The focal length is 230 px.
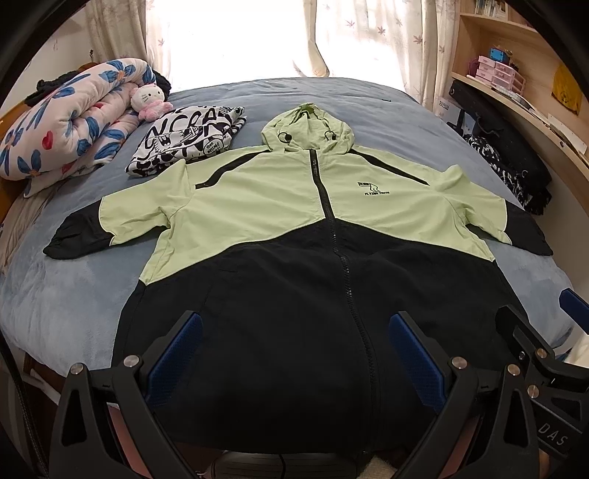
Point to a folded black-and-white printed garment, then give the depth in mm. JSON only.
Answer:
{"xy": [188, 138], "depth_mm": 484}

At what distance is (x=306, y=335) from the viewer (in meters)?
0.22

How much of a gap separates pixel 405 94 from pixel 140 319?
1413mm

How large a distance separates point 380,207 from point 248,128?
462 millimetres

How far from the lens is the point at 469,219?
339 mm

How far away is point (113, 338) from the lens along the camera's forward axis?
0.22m

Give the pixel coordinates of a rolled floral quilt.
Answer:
(63, 118)

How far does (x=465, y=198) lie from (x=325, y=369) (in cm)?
46.1

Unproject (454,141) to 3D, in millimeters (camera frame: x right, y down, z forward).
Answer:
(575, -390, 591)

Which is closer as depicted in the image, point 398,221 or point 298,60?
point 398,221

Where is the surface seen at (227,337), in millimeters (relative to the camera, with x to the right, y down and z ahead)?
(-70, 92, 222)

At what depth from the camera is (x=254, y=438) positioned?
0.15 metres

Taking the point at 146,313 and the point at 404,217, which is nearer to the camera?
the point at 146,313

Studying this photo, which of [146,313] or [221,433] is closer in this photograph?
[221,433]

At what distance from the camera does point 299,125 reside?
0.53 metres

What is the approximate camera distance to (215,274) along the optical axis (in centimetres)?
27.2

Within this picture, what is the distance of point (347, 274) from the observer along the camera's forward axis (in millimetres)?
273

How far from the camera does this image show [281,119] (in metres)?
0.58

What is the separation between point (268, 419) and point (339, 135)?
1.860ft

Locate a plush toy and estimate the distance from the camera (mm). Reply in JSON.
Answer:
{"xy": [149, 101], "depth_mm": 660}

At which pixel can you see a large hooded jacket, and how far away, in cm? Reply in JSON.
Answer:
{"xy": [295, 228], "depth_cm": 33.1}
